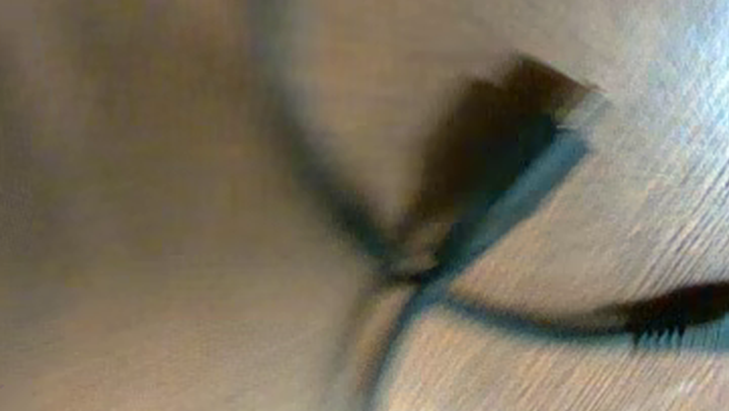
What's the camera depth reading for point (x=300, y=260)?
16.8 cm.
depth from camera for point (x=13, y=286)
17.6 cm.
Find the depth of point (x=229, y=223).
16.5 cm.
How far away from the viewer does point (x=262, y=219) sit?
16.4 cm.
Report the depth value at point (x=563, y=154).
15.0 cm.
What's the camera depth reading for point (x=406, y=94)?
15.0 cm.
